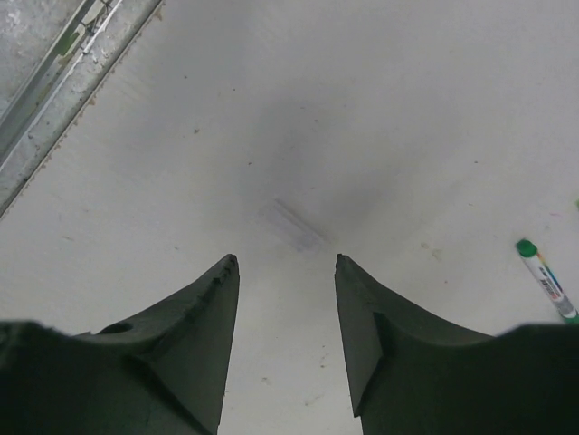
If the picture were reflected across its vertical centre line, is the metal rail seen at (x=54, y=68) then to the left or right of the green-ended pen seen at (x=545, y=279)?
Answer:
right
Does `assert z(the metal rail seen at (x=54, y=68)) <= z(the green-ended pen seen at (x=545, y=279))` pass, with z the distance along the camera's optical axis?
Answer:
yes
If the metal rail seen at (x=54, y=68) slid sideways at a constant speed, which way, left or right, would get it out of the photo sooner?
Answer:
left
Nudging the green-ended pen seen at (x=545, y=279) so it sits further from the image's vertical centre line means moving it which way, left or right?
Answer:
right
